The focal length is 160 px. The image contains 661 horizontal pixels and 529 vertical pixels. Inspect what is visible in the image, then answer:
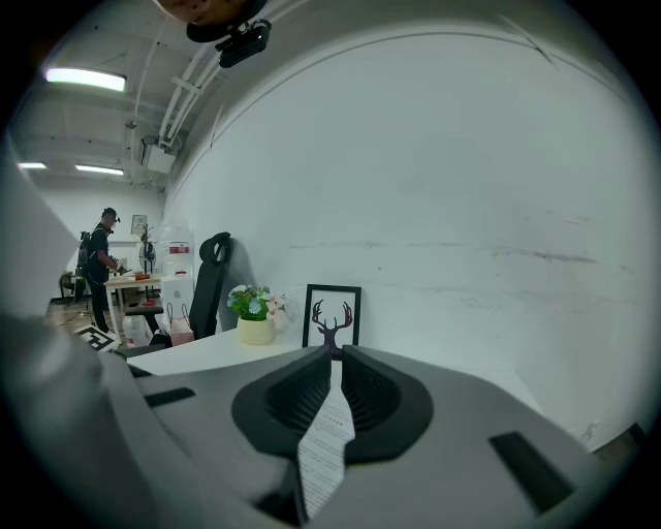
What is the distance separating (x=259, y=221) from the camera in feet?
2.10

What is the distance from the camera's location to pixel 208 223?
37.49 inches

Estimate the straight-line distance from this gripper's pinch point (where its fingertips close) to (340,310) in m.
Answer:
0.32

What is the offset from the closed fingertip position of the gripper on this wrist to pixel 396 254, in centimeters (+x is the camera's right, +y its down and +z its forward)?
(16.8, -8.8, 27.7)

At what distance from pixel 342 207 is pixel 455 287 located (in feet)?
1.23

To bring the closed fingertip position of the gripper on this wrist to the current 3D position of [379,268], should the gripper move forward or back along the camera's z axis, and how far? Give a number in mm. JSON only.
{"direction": "forward", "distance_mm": 298}

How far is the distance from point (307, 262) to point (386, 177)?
35.7cm

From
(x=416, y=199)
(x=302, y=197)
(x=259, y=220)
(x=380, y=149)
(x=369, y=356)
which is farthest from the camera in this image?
(x=259, y=220)

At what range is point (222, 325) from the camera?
0.86 m

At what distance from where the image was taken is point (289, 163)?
551 mm

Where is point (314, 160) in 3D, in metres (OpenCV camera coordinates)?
(-0.068, -0.388, 0.494)

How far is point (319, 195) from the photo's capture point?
487mm

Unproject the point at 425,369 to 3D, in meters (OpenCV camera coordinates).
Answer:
(0.048, 0.053, 0.066)

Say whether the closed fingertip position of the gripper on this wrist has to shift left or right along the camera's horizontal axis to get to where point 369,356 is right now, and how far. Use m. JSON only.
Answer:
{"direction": "right", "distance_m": 0.028}

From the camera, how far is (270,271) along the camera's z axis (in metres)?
0.61

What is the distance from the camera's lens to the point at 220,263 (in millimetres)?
595

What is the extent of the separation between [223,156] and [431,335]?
5.164 feet

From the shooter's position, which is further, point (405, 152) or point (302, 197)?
point (302, 197)

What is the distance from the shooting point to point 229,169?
2.652ft

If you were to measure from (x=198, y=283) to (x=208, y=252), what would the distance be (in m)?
0.28

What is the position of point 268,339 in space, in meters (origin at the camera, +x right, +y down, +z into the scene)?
(-0.205, 0.223, 0.444)

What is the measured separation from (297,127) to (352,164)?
374mm

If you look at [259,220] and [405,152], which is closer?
[405,152]

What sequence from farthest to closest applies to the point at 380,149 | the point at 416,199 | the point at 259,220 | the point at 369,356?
the point at 259,220 → the point at 380,149 → the point at 416,199 → the point at 369,356

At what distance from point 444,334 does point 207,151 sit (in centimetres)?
226.0

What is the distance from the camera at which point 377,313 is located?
40.9 cm

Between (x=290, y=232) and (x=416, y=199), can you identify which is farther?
(x=290, y=232)
